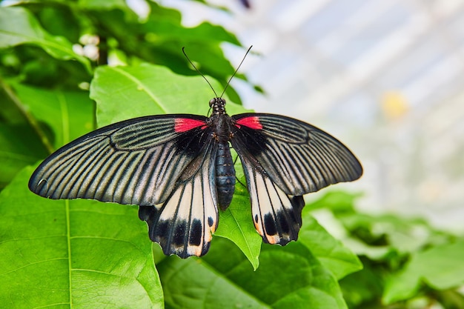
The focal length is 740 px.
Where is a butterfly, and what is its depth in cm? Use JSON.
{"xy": [201, 171], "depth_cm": 28.9}
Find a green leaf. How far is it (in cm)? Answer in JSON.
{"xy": [150, 93], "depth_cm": 29.4}
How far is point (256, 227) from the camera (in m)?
0.258
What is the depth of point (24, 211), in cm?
27.7
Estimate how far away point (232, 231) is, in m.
0.256
